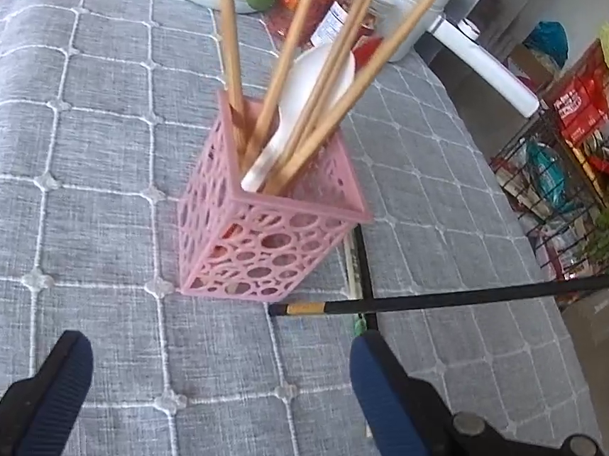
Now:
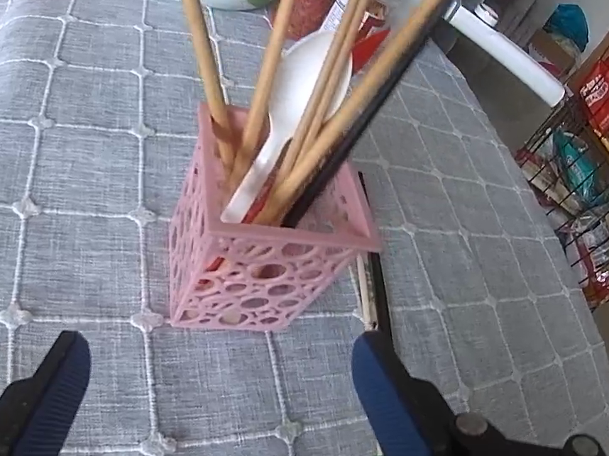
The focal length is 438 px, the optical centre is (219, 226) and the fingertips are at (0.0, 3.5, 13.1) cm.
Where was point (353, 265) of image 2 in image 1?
[342, 247]
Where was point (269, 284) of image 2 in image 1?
[274, 253]
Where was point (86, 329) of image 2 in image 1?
[103, 294]
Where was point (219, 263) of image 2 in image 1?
[234, 230]
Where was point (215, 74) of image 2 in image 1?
[238, 66]
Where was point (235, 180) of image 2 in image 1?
[246, 161]
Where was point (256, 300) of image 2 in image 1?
[261, 269]
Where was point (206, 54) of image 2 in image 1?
[232, 49]
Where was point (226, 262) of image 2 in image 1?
[241, 229]
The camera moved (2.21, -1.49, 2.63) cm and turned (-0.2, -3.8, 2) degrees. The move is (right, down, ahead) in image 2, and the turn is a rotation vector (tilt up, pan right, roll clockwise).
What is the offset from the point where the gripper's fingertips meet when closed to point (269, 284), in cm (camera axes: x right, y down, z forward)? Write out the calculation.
Same point in image 1: (274, 253)
Lens distortion: small
Without the rotation = (274, 253) rotated by (0.2, 3.8, -2) degrees = (305, 249)
Parallax in x = 305 - 269 = 36 px
Pixels from centre = 305 - 219 = 86 px
Depth = (focal length * move right - pixels from centre * move ahead) / parallax = (438 * 2.21 - 86 * 2.63) / 36 = (967.98 - 226.18) / 36 = 741.8 / 36 = 20.6 cm
Right of the camera = (x - centre x) * depth / focal length = (269 - 219) * 20.6 / 438 = 2.4 cm
Down from the camera = (y - centre y) * depth / focal length = (284 - 226) * 20.6 / 438 = 2.7 cm
From the fingertips = (right, down, depth) - fingertips = (2.4, 2.7, 20.6) - (0.0, 3.5, 13.1) = (2.4, -0.8, 7.5) cm
Would the fingertips close on that exact spot? no
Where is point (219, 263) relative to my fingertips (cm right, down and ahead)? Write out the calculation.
Same point in image 1: (234, 230)
Lens distortion: small
Without the rotation = (234, 230) rotated by (0.2, 3.8, -2) degrees = (263, 227)
Parallax in x = 263 - 219 = 44 px
Pixels from centre = 263 - 219 = 44 px
Depth = (focal length * move right - pixels from centre * move ahead) / parallax = (438 * 2.21 - 44 * 2.63) / 44 = (967.98 - 115.72) / 44 = 852.26 / 44 = 19.4 cm
Right of the camera = (x - centre x) * depth / focal length = (219 - 219) * 19.4 / 438 = 0.0 cm
Down from the camera = (y - centre y) * depth / focal length = (263 - 226) * 19.4 / 438 = 1.6 cm
From the fingertips = (right, down, depth) - fingertips = (0.0, 1.6, 19.4) - (0.0, 3.5, 13.1) = (0.0, -1.9, 6.3) cm
Would the fingertips close on that exact spot? no
